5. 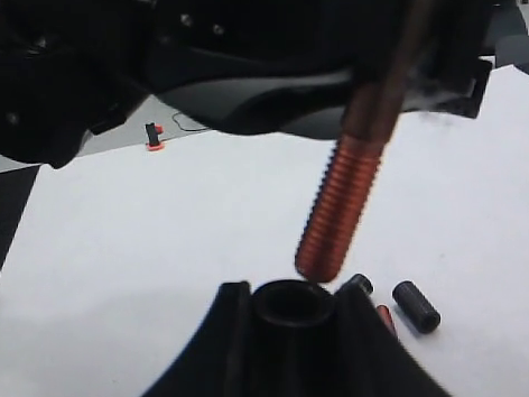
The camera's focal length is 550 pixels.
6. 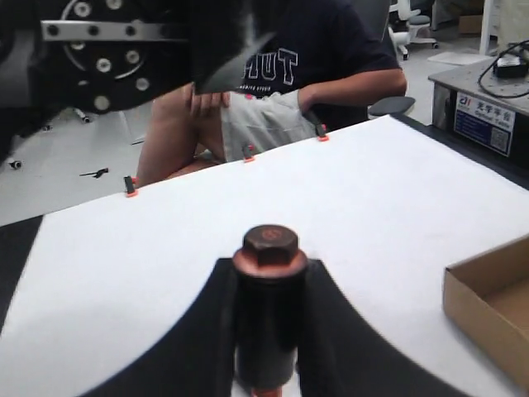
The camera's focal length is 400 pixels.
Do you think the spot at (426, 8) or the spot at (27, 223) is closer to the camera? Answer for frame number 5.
spot at (426, 8)
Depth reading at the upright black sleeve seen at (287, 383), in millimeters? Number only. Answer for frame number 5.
107
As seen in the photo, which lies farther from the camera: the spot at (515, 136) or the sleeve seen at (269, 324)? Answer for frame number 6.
spot at (515, 136)
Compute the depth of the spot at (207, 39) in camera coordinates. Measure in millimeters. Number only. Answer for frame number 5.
134
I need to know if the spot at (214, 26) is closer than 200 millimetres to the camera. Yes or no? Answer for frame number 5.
yes
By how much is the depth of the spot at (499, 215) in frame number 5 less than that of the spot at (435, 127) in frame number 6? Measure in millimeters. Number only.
265
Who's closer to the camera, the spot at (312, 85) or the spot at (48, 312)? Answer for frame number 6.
spot at (48, 312)
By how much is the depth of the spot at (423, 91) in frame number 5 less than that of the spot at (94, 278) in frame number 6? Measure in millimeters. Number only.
368
